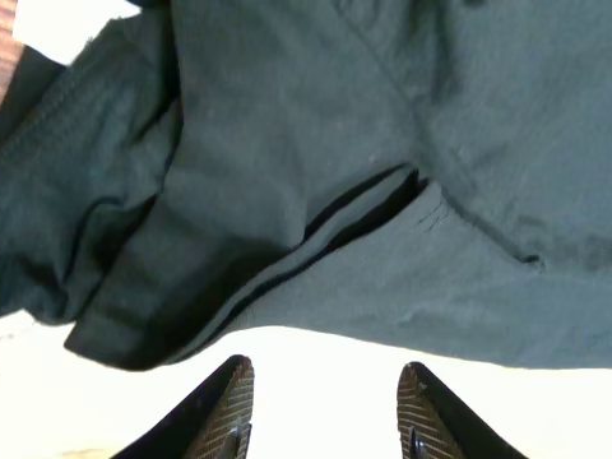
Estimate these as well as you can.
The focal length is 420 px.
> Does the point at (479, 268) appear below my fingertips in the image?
No.
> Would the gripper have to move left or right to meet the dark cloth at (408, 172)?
Right.
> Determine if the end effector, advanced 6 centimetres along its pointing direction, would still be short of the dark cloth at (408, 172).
Yes.
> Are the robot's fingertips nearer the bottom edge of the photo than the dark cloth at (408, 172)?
Yes.
